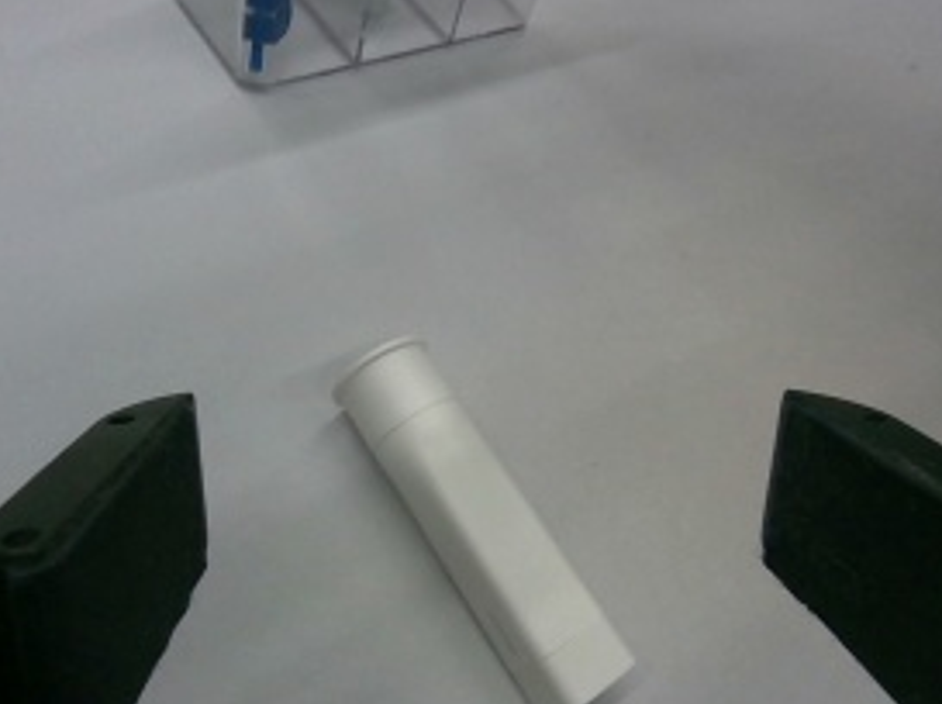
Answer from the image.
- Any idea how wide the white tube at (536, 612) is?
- Something like 0.9 inches.
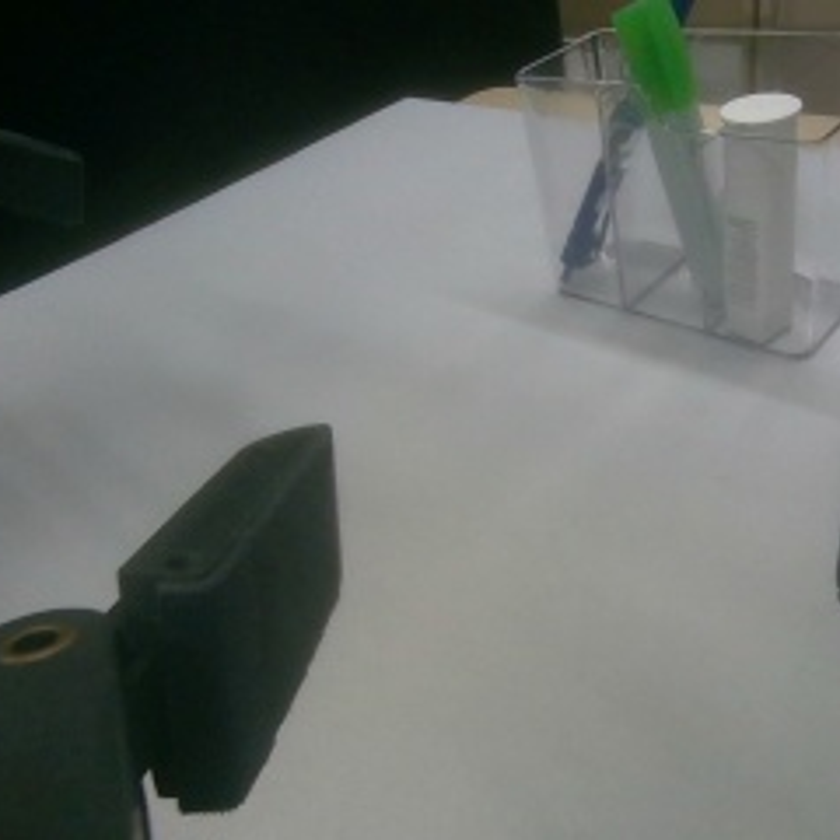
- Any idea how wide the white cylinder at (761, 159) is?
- Something like 1.0 inches.
